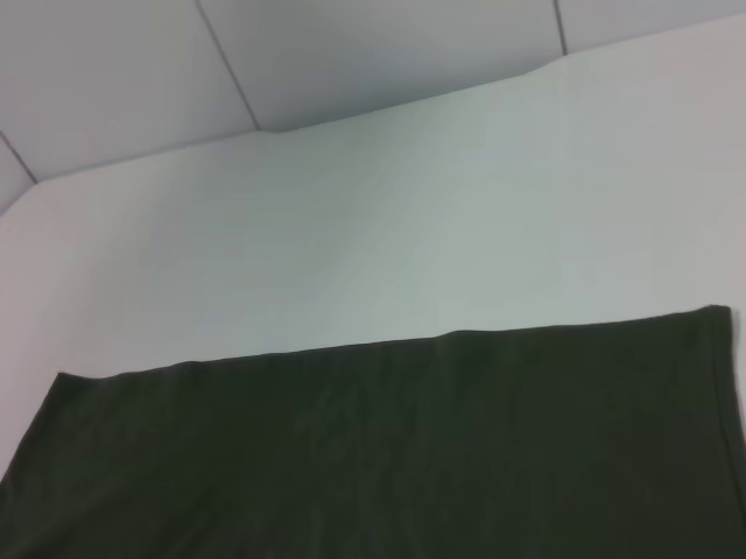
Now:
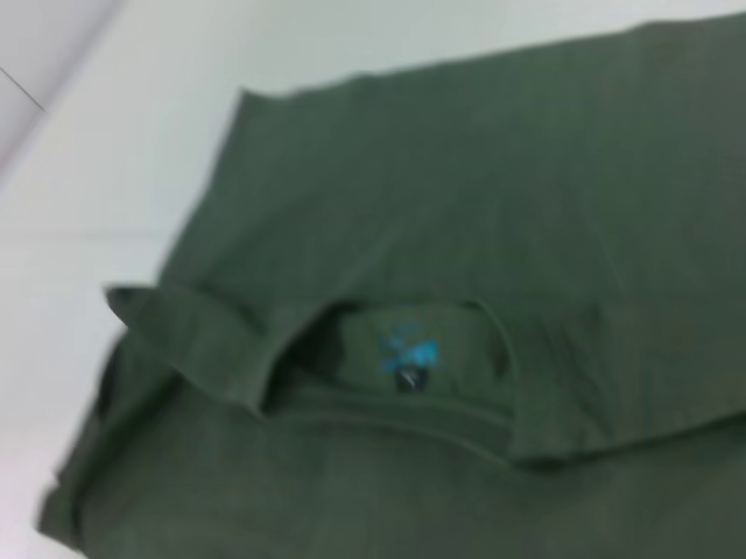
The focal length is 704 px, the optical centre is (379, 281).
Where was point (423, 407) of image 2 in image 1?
out of view
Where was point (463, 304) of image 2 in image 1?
out of view
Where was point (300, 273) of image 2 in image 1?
out of view
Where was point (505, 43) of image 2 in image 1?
[330, 340]
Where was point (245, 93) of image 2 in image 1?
[63, 377]
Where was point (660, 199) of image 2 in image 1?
[479, 526]
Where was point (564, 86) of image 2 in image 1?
[386, 391]
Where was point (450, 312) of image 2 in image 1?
out of view
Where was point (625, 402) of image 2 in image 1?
out of view
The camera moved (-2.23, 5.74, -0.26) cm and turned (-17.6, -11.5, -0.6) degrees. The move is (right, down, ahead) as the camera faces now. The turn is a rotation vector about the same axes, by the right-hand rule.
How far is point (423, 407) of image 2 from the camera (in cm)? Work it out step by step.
Same point in image 1: out of view, so can't triangulate
Estimated depth ≈ 37.8 cm
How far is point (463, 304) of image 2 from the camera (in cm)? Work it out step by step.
Same point in image 1: out of view, so can't triangulate
Estimated depth ≈ 40.5 cm
